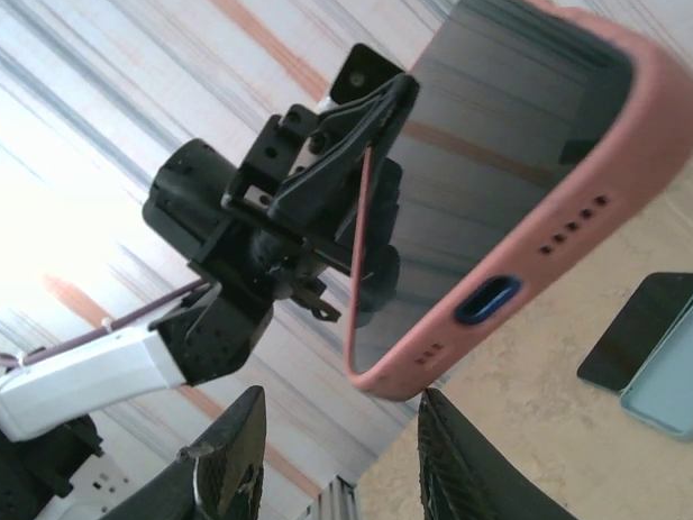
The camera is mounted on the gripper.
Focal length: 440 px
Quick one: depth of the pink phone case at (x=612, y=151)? I'd estimate 5.2cm.
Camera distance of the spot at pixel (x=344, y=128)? Somewhere near 22.2cm.
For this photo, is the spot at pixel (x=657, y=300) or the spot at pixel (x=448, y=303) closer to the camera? Should be the spot at pixel (x=448, y=303).
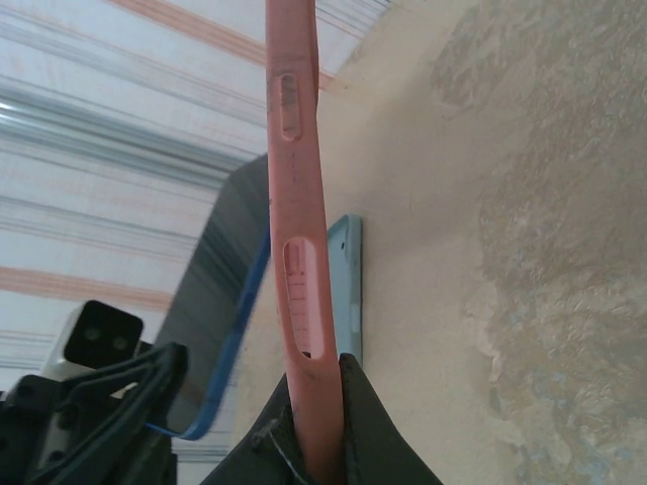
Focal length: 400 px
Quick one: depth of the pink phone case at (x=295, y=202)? I'd estimate 7.5cm.
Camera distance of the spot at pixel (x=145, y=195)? Somewhere near 68.4cm.
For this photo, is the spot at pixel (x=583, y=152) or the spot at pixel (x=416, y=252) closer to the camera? Should be the spot at pixel (x=583, y=152).
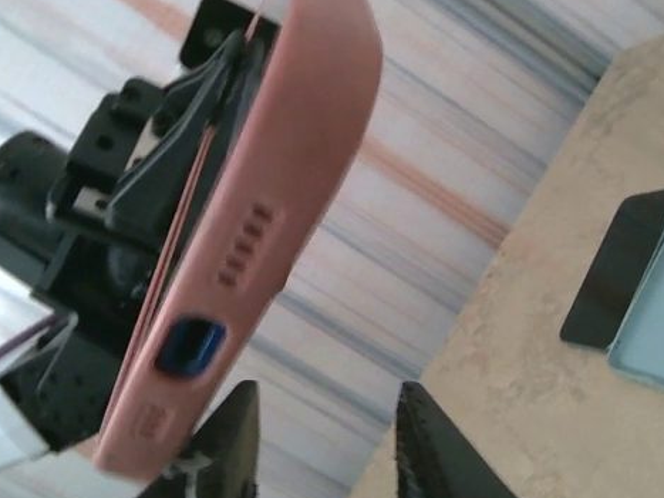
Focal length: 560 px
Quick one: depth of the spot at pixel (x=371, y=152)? I'd estimate 74.6cm.
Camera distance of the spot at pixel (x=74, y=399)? Somewhere near 30.5cm.
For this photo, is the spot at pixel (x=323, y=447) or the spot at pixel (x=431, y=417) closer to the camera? Should be the spot at pixel (x=431, y=417).
